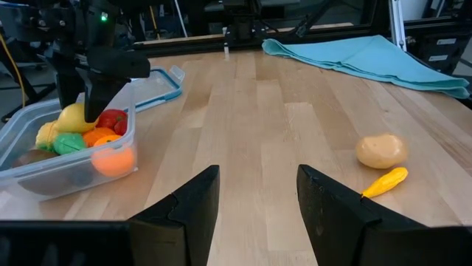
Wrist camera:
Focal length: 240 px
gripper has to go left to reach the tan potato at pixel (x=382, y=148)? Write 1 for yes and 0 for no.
0
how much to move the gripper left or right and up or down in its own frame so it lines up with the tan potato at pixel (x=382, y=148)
right 6.1 inches / down 2.0 inches
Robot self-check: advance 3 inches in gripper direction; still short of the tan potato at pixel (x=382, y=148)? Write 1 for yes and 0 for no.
1
